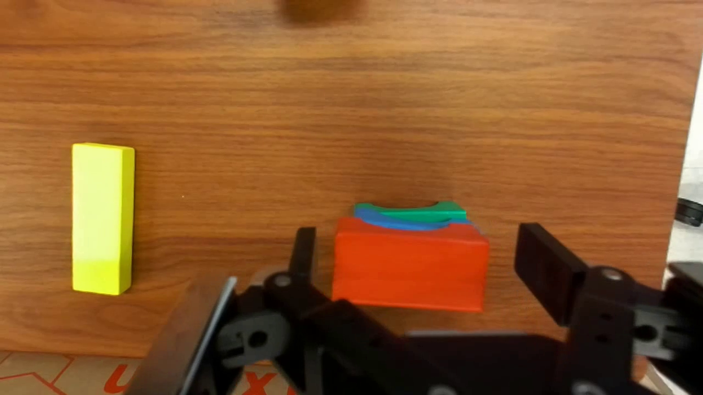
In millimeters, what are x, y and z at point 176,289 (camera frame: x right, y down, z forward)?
(-115, 60, 267)

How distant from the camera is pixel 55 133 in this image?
251 mm

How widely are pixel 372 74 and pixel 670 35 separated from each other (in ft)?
0.554

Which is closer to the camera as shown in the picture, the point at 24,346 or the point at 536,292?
the point at 536,292

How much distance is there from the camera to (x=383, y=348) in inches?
3.24

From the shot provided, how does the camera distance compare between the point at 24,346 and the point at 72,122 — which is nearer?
the point at 72,122

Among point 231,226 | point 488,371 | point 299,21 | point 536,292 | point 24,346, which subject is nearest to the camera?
point 488,371

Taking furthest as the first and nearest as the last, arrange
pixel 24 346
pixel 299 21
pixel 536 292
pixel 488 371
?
1. pixel 24 346
2. pixel 299 21
3. pixel 536 292
4. pixel 488 371

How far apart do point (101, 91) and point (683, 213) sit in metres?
1.238

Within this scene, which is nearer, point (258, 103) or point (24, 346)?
point (258, 103)

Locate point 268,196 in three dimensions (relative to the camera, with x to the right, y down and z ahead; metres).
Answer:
(-0.052, -0.001, 0.253)

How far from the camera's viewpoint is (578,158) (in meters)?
0.243

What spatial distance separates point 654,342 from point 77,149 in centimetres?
28.0

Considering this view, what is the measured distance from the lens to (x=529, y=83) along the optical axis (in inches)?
9.27

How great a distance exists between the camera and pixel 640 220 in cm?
24.9

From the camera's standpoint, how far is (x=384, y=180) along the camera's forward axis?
0.817ft

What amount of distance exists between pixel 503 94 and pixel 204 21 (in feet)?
0.593

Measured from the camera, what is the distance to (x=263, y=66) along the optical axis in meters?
0.239

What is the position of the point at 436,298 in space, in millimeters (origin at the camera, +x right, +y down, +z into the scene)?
(37, 44, 175)

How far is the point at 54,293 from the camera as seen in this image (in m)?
0.271

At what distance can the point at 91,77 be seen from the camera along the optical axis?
0.244m

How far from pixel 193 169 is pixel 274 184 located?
0.052m

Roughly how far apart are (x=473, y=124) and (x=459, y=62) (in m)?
0.037
